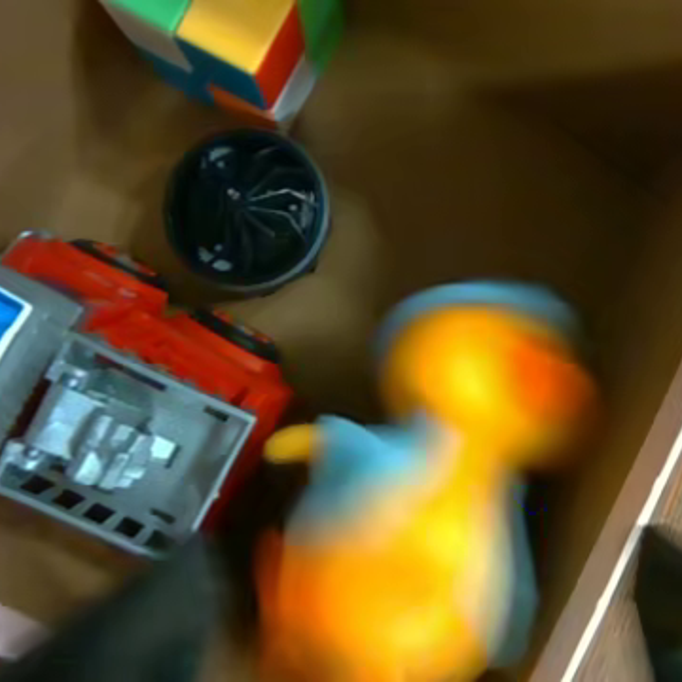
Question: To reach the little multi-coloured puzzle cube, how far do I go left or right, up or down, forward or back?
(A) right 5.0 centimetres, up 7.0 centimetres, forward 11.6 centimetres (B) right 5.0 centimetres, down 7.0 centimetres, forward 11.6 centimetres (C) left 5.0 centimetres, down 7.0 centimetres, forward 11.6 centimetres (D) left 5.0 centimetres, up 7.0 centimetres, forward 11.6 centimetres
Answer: (D)

